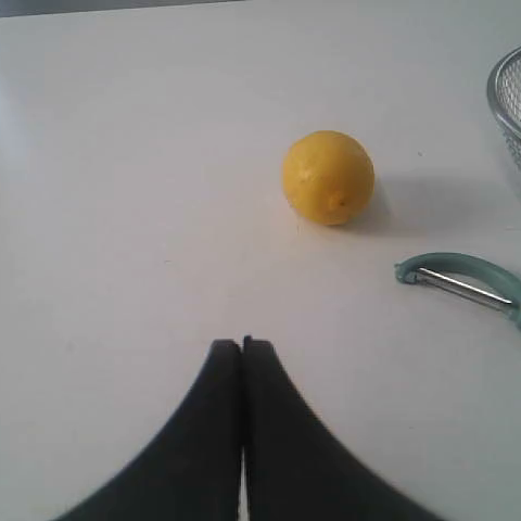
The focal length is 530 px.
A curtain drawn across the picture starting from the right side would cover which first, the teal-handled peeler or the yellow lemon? the teal-handled peeler
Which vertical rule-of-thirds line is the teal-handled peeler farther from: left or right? left
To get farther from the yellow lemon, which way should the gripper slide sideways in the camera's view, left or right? left
